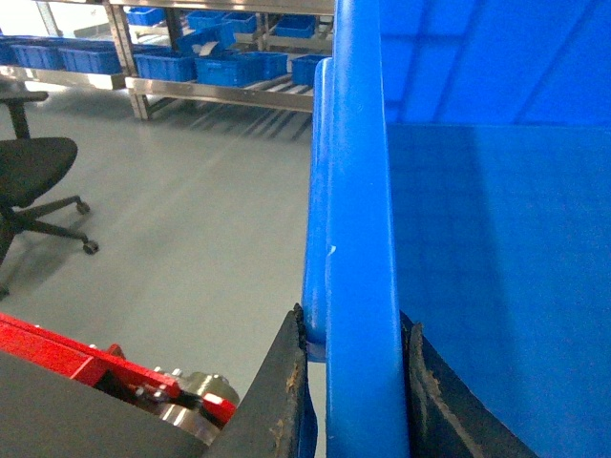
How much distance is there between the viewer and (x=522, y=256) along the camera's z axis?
255mm

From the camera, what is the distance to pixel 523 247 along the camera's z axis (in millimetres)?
258

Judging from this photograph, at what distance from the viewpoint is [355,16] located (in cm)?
12.6

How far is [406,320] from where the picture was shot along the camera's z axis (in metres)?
0.089

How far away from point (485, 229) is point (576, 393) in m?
0.109

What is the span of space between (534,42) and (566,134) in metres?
0.100

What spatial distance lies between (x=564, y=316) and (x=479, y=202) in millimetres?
89

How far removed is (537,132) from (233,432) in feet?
1.034

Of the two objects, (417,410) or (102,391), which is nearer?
(417,410)

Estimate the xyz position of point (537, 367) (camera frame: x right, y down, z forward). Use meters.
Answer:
(0.129, 0.076, 0.225)

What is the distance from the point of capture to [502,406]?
0.213m

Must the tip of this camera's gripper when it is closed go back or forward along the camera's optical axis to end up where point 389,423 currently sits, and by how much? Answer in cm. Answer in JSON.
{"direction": "back", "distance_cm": 3.0}

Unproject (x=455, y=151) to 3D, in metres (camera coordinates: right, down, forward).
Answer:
(0.104, -0.065, 0.287)

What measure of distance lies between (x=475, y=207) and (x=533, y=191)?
0.045 m

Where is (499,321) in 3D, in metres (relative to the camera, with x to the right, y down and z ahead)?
(0.113, 0.051, 0.237)

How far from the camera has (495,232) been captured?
262mm

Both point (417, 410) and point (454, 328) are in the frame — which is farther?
point (454, 328)

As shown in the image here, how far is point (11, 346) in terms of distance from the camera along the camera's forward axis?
1.260 ft

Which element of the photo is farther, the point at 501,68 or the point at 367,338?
the point at 501,68

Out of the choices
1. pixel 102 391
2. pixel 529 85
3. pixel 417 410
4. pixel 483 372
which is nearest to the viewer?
pixel 417 410

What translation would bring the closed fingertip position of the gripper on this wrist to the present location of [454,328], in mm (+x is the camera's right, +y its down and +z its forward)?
(76, 32, 134)

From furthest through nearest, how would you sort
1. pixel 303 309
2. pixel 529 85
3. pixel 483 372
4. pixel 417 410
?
pixel 529 85 → pixel 483 372 → pixel 303 309 → pixel 417 410

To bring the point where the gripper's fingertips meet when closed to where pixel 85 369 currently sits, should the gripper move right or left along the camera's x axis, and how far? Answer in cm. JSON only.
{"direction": "left", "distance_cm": 23.1}

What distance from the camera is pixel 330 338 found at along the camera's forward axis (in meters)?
0.078

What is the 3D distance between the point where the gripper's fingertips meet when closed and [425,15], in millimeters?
186

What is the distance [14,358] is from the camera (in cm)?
35.0
